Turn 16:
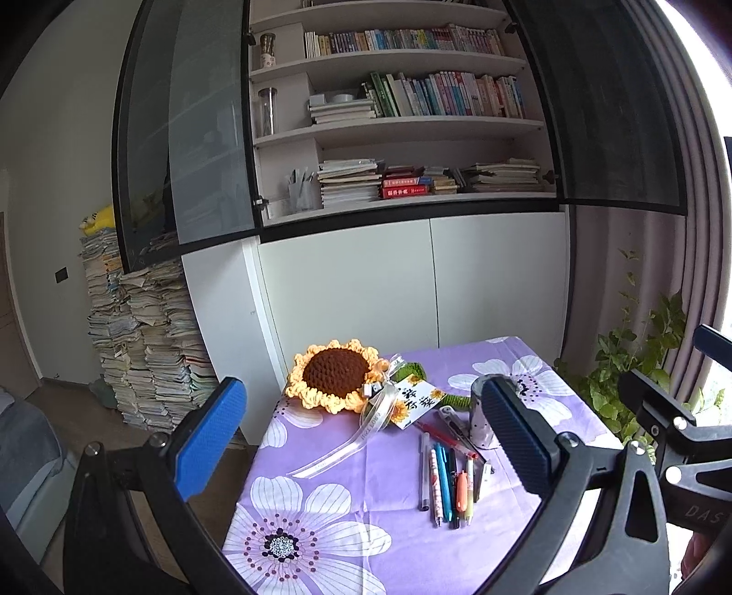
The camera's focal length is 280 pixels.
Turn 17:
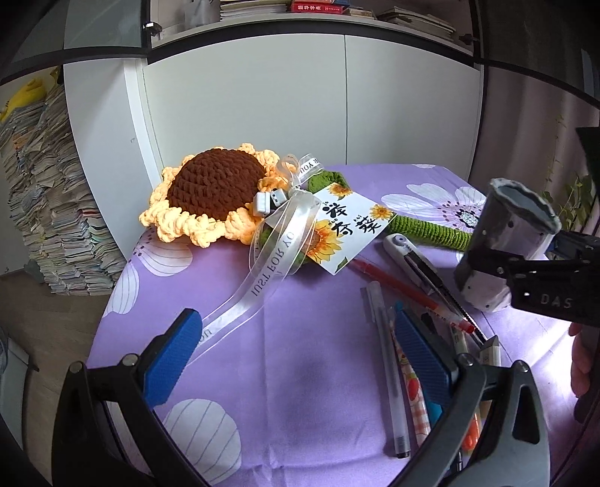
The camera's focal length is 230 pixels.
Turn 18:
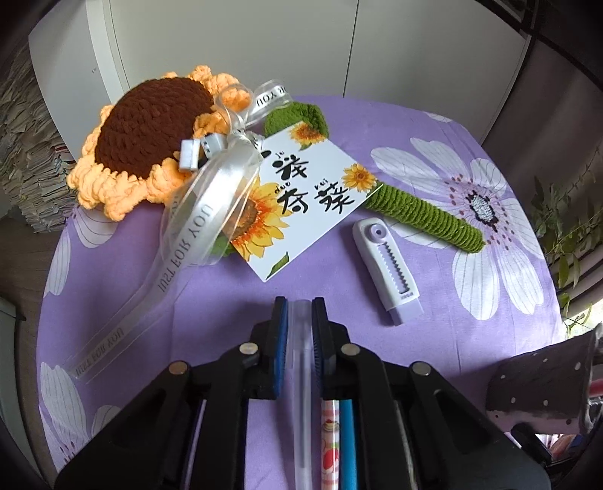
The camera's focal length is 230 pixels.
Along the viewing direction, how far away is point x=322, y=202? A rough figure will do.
Depth: 0.15 m.
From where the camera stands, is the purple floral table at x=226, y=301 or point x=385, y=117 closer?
Looks like the purple floral table at x=226, y=301.
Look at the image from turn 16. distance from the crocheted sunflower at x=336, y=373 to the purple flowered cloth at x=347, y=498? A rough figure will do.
That's roughly 0.24 m.
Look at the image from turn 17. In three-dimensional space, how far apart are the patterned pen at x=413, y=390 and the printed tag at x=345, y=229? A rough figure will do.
Approximately 0.16 m.
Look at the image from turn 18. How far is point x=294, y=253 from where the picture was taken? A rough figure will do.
0.14 m from the camera.
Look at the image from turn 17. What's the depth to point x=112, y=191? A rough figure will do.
Somewhere near 0.48 m.
